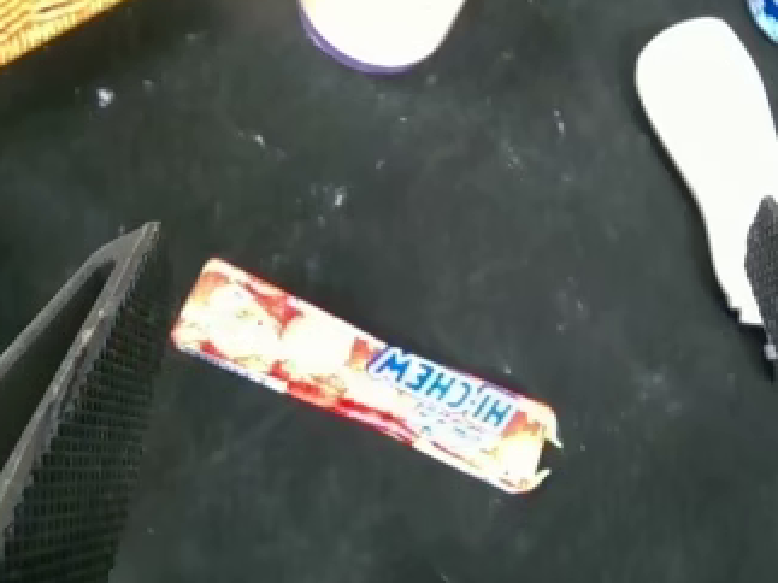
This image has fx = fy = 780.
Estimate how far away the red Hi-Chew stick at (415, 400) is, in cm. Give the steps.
Real span ~ 12.5 cm
Edge pixels: (188, 299), (542, 457)
Span in pixels = sqrt((542 - 188)**2 + (457 - 299)**2) = 388 px
Depth = focal length * real span / span in pixels = 780 * 12.5 / 388 = 25.1 cm
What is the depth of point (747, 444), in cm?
29.3
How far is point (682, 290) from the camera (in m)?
0.31
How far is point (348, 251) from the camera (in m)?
0.28
